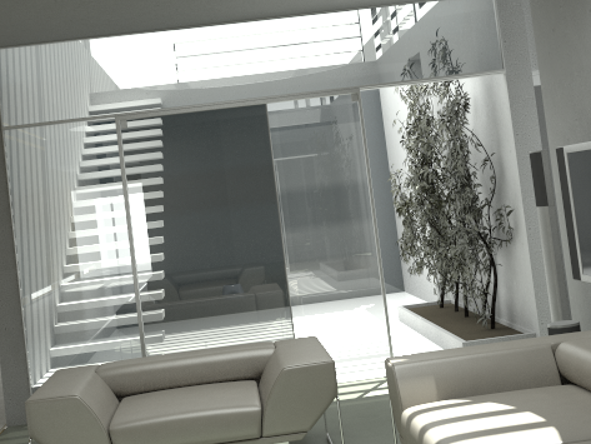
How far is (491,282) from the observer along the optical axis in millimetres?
9513

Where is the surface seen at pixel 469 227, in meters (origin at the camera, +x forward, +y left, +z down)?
(9.14, -1.43, 0.04)

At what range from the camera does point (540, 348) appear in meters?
5.03

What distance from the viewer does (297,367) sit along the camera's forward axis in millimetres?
5347

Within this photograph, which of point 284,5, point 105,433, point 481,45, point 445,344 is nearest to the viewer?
point 105,433

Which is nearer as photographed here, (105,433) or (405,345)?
(105,433)

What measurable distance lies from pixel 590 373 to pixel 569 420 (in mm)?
457

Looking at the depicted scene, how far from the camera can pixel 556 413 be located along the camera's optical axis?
4.28 meters

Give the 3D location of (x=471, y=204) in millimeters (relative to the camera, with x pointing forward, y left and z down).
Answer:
(8356, -1325, -134)

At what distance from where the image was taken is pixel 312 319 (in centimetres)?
807

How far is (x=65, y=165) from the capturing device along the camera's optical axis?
798cm

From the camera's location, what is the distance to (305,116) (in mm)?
8049

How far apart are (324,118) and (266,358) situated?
8.27ft

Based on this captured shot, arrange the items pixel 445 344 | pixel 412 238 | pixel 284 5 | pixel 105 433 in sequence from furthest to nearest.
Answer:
pixel 412 238, pixel 445 344, pixel 284 5, pixel 105 433

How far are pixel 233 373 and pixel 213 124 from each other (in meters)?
2.49

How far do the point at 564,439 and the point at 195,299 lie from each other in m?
4.42

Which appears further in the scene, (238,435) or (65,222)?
(65,222)

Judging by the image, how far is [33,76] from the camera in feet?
26.1

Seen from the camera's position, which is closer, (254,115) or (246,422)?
(246,422)

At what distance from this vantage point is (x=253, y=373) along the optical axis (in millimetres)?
6066

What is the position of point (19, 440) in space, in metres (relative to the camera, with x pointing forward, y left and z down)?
(7.39, 1.82, 1.43)

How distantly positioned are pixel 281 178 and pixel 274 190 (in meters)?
0.11

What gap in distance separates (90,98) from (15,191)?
2.82 ft
